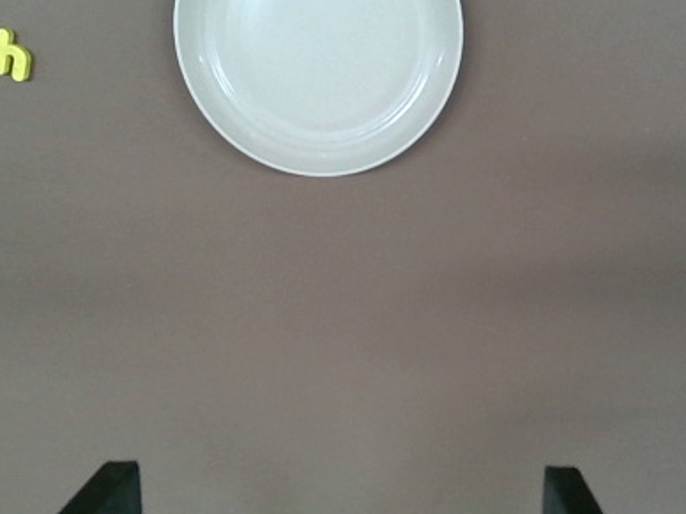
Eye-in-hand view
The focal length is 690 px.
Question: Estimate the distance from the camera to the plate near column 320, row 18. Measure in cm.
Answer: 48.5

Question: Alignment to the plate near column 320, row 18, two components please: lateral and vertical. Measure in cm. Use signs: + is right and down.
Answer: [-3.7, -17.3]

